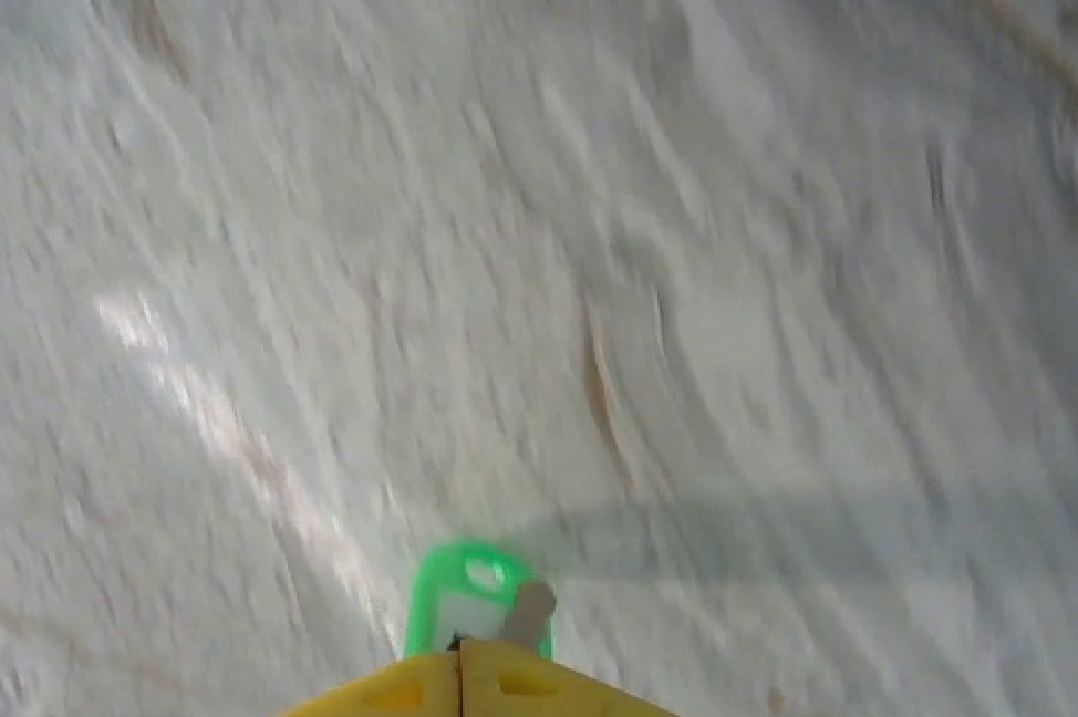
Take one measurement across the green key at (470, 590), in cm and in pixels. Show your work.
Real size ≈ 2.0 cm
Opposite edges: (410, 603), (531, 578)
Size in the image = √((531 − 410)² + (603 − 578)²) = 124 px
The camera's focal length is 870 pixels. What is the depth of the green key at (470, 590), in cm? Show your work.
Distance from the camera = focal length × real size / size in the image = 870 × 2.0 / 124 = 14.0 cm
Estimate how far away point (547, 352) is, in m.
0.135
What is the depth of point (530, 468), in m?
0.138
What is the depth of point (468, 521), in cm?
14.1
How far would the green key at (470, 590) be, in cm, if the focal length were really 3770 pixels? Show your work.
Distance from the camera = focal length × real size / size in the image = 3770 × 2.0 / 124 = 60.8 cm
